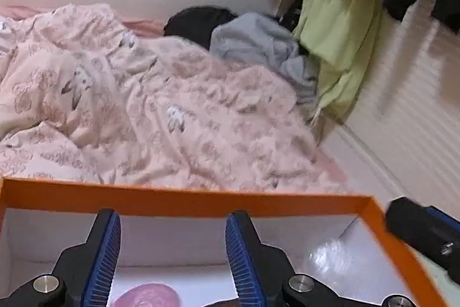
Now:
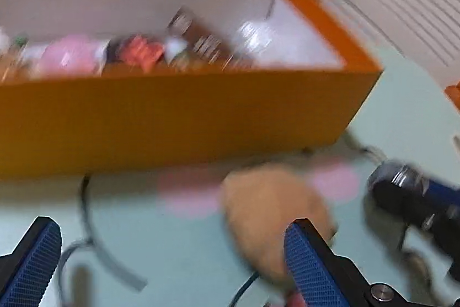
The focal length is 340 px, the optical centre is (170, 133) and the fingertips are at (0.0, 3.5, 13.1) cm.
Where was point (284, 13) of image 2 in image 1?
[364, 240]
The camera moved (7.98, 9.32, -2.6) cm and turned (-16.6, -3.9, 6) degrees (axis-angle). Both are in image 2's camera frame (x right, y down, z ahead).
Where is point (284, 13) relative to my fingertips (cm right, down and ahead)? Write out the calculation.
Same point in image 1: (364, 240)
Lens distortion: too large to triangulate
Depth by eye ≈ 23.4 cm
Right of the camera ≈ 8.6 cm
Down from the camera ≈ -9.0 cm
Offset = (right, down, depth) − fingertips = (8.6, -9.0, 23.4) − (0.0, 3.5, 13.1) = (8.6, -12.5, 10.3) cm
Is that point where the fingertips would close? no
